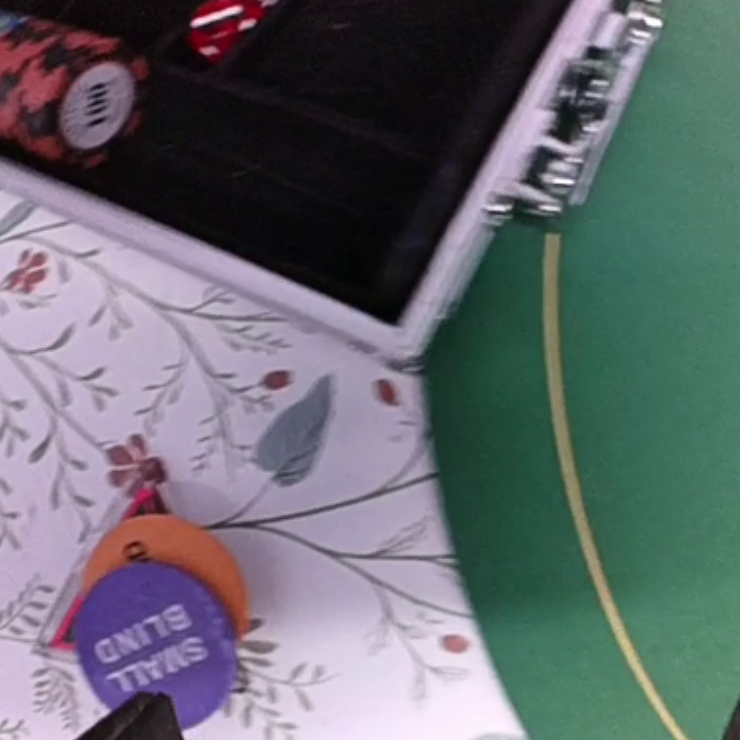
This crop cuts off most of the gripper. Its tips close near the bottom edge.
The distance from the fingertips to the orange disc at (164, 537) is 4.0 inches.
